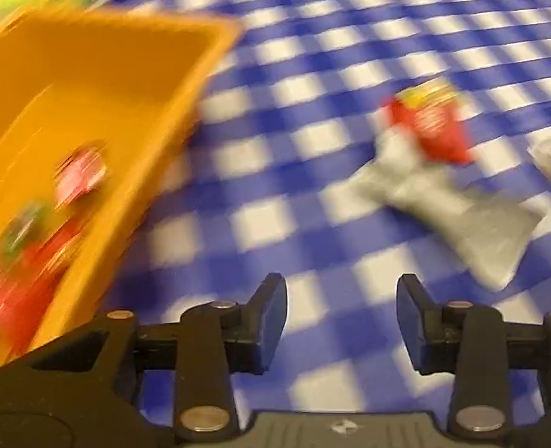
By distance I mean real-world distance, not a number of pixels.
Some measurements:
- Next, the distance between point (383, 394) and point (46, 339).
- 16 centimetres
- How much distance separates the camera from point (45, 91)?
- 36 centimetres
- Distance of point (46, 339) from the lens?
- 17 centimetres
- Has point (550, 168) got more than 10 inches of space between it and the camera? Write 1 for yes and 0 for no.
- 0
